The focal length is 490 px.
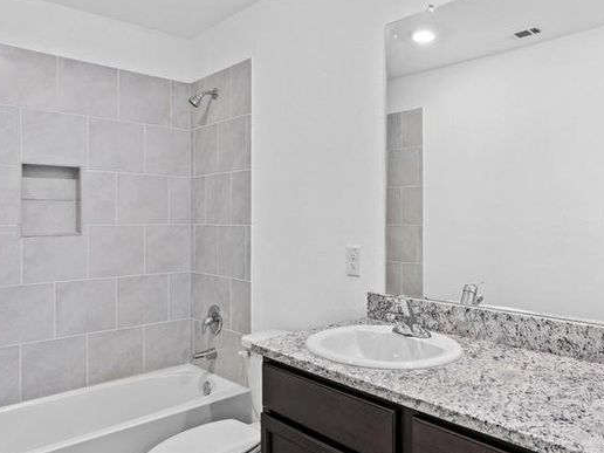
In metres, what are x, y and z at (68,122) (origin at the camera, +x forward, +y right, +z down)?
(2.75, -1.18, -0.54)

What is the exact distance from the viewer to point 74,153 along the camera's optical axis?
2763 millimetres

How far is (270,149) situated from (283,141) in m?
0.12

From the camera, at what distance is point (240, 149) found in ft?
8.82

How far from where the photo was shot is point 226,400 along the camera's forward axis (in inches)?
102

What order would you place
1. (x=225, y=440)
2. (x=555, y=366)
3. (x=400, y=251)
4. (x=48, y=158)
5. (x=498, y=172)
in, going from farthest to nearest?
(x=48, y=158) → (x=225, y=440) → (x=400, y=251) → (x=498, y=172) → (x=555, y=366)

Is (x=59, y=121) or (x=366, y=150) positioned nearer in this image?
(x=366, y=150)

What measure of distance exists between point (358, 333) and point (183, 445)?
0.97 m

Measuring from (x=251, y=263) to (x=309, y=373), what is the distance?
126 cm

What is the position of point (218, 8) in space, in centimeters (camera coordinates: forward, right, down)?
(266, -42, -114)

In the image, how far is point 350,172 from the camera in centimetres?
199

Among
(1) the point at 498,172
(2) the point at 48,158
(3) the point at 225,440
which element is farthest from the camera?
(2) the point at 48,158

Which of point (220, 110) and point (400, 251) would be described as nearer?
point (400, 251)

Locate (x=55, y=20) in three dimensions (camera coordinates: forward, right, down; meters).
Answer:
(2.70, -1.23, -1.05)

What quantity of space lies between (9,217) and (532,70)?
2.44 meters

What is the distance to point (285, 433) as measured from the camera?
1.47m

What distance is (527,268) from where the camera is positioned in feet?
4.61

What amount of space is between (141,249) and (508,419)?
245 centimetres

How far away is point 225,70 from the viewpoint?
2833 mm

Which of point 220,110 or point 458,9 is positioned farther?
point 220,110

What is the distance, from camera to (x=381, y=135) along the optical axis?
184cm

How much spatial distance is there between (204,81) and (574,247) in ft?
7.84

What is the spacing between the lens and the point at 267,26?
8.12 feet
